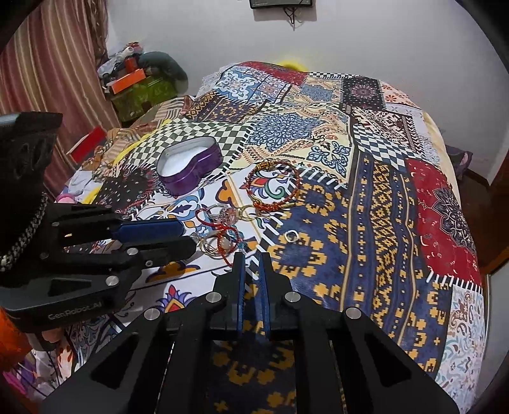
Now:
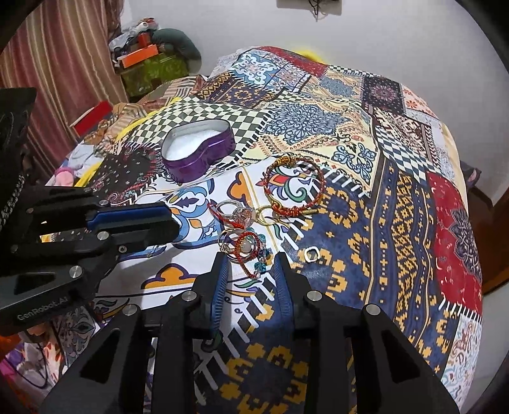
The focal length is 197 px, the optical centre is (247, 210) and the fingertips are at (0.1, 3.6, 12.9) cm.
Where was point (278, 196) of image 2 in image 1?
[259, 195]
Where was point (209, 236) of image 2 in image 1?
[201, 233]
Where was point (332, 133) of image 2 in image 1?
[308, 136]
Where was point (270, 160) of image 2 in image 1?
[251, 166]
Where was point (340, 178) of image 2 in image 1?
[316, 174]
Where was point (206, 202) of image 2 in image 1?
[198, 207]
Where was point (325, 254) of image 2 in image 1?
[304, 236]
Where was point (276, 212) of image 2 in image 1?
[258, 208]
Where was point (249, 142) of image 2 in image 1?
[235, 154]
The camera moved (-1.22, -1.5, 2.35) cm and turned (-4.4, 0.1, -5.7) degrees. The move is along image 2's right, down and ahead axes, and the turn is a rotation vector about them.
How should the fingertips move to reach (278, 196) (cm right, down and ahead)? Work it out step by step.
Same point in image 1: (259, 195)
Lens distortion: small
With the camera's turn undone = (259, 195) rotated by (4.4, -0.1, 5.7) degrees = (261, 181)
Disparity in x = 261 − 278 = -17 px
Pixels from centre = 261 − 247 = 14 px
Depth = (focal length × move right − pixels from centre × move ahead) ÷ disparity = (197 × (-1.22) − 14 × 2.35) ÷ (-17) = (-240.34 − 32.9) ÷ (-17) = -273.24 ÷ (-17) = 16.1 cm
Right of the camera = (x − centre x) × depth ÷ focal length = (278 − 247) × 16.1 ÷ 197 = 2.5 cm
Down from the camera = (y − centre y) × depth ÷ focal length = (196 − 210) × 16.1 ÷ 197 = -1.1 cm
From the fingertips = (right, down, depth) − fingertips = (2.5, -1.1, 16.1) − (0.1, 3.6, 12.9) = (2.4, -4.7, 3.2) cm
Would the fingertips close on that exact spot? no
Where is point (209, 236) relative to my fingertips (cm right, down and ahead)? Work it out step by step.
Same point in image 1: (201, 233)
Lens distortion: small
With the camera's turn undone = (201, 233) rotated by (4.4, -0.1, 5.7) degrees = (200, 213)
Disparity in y = 213 − 236 = -23 px
Pixels from centre = 213 − 210 = 3 px
Depth = (focal length × move down − pixels from centre × move ahead) ÷ disparity = (197 × (-1.5) − 3 × 2.35) ÷ (-23) = (-295.5 − 7.05) ÷ (-23) = -302.55 ÷ (-23) = 13.2 cm
Right of the camera = (x − centre x) × depth ÷ focal length = (209 − 247) × 13.2 ÷ 197 = -2.5 cm
Down from the camera = (y − centre y) × depth ÷ focal length = (236 − 210) × 13.2 ÷ 197 = 1.7 cm
From the fingertips = (right, down, depth) − fingertips = (-2.5, 1.7, 13.2) − (0.1, 3.6, 12.9) = (-2.6, -1.9, 0.3) cm
Would the fingertips close on that exact spot? maybe
